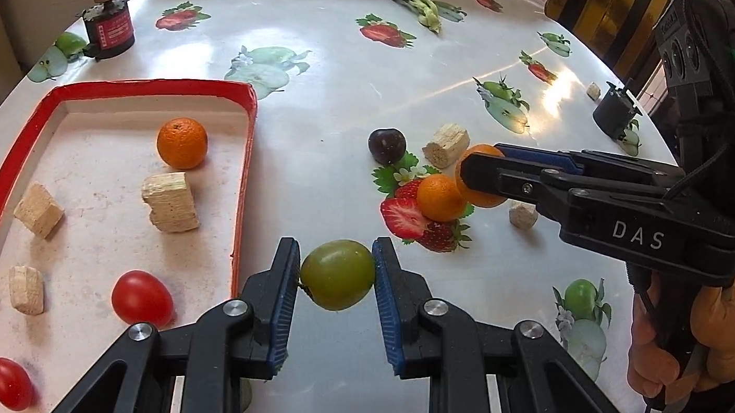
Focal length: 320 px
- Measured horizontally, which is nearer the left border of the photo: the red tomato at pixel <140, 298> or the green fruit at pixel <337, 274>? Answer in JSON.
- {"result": "the red tomato"}
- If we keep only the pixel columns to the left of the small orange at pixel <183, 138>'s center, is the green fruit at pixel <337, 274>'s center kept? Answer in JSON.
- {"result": "no"}
